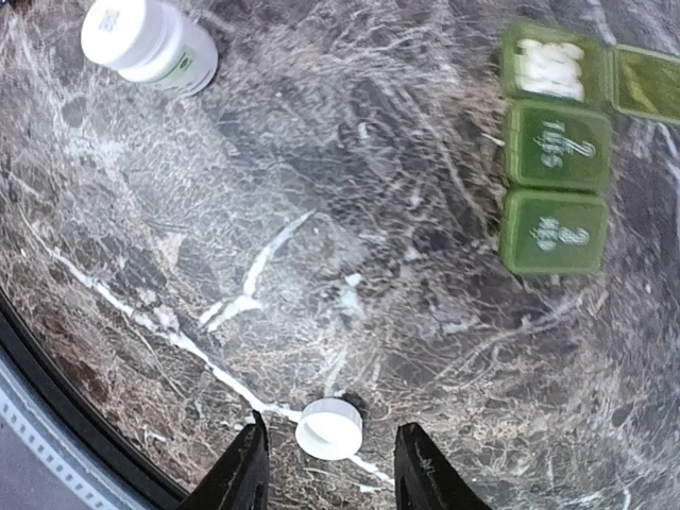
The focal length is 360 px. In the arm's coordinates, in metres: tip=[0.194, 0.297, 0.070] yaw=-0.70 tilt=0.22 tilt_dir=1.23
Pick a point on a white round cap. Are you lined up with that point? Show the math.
White round cap: at (329, 435)
Going straight down, the gripper lands at: (342, 345)
Error right in the picture ≈ -0.005 m
Error up in the picture ≈ -0.041 m
Picture right, in the arm's axes = (cos(yaw), sin(yaw)) = (cos(-0.70), sin(-0.70)) = (0.765, -0.644)
Picture up, in the arm's axes = (-sin(yaw), cos(yaw)) = (0.644, 0.765)
Move = error right · picture right + error up · picture up = -0.005 · (0.765, -0.644) + (-0.041) · (0.644, 0.765) = (-0.030, -0.028) m
New position = tip + move = (0.194, 0.297) + (-0.030, -0.028) = (0.164, 0.269) m
Length of the move = √((-0.030)² + (-0.028)²) = 0.041 m
Lined up (within 0.02 m)? 0.041 ≥ 0.02, so no
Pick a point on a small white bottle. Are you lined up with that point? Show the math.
Small white bottle: at (142, 39)
Going straight down, the gripper lands at: (342, 345)
Error right in the picture ≈ -0.054 m
Error up in the picture ≈ 0.114 m
Picture right, in the arm's axes = (cos(yaw), sin(yaw)) = (cos(-0.70), sin(-0.70)) = (0.765, -0.644)
Picture up, in the arm's axes = (-sin(yaw), cos(yaw)) = (0.644, 0.765)
Move = error right · picture right + error up · picture up = -0.054 · (0.765, -0.644) + 0.114 · (0.644, 0.765) = (0.032, 0.122) m
New position = tip + move = (0.194, 0.297) + (0.032, 0.122) = (0.226, 0.419) m
Length of the move = √(0.032² + 0.122²) = 0.126 m
Lined up (within 0.02 m)? 0.126 ≥ 0.02, so no
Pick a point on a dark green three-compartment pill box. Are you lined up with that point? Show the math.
Dark green three-compartment pill box: at (558, 137)
Going straight down, the gripper lands at: (342, 345)
Error right in the picture ≈ 0.072 m
Error up in the picture ≈ 0.085 m
Picture right, in the arm's axes = (cos(yaw), sin(yaw)) = (cos(-0.70), sin(-0.70)) = (0.765, -0.644)
Picture up, in the arm's axes = (-sin(yaw), cos(yaw)) = (0.644, 0.765)
Move = error right · picture right + error up · picture up = 0.072 · (0.765, -0.644) + 0.085 · (0.644, 0.765) = (0.110, 0.019) m
New position = tip + move = (0.194, 0.297) + (0.110, 0.019) = (0.304, 0.316) m
Length of the move = √(0.110² + 0.019²) = 0.112 m
Lined up (within 0.02 m)? 0.112 ≥ 0.02, so no
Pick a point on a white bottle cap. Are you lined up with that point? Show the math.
White bottle cap: at (123, 31)
Going straight down, the gripper lands at: (342, 345)
Error right in the picture ≈ -0.059 m
Error up in the picture ≈ 0.116 m
Picture right, in the arm's axes = (cos(yaw), sin(yaw)) = (cos(-0.70), sin(-0.70)) = (0.765, -0.644)
Picture up, in the arm's axes = (-sin(yaw), cos(yaw)) = (0.644, 0.765)
Move = error right · picture right + error up · picture up = -0.059 · (0.765, -0.644) + 0.116 · (0.644, 0.765) = (0.030, 0.127) m
New position = tip + move = (0.194, 0.297) + (0.030, 0.127) = (0.224, 0.424) m
Length of the move = √(0.030² + 0.127²) = 0.130 m
Lined up (within 0.02 m)? 0.130 ≥ 0.02, so no
